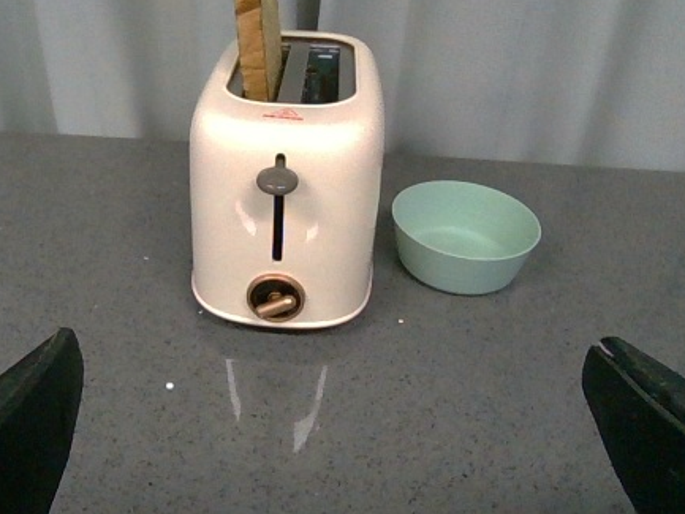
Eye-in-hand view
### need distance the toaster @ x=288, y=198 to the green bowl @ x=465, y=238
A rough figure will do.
The Euclidean distance from the toaster @ x=288, y=198 to the green bowl @ x=465, y=238 measures 25 centimetres.

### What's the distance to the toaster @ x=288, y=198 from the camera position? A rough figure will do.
Along the camera's viewing axis, the toaster @ x=288, y=198 is 38 centimetres out.

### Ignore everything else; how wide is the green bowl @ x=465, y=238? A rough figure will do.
The width across the green bowl @ x=465, y=238 works out to 11 centimetres.

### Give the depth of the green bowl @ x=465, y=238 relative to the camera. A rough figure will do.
From the viewpoint of this photo, the green bowl @ x=465, y=238 is 56 centimetres away.

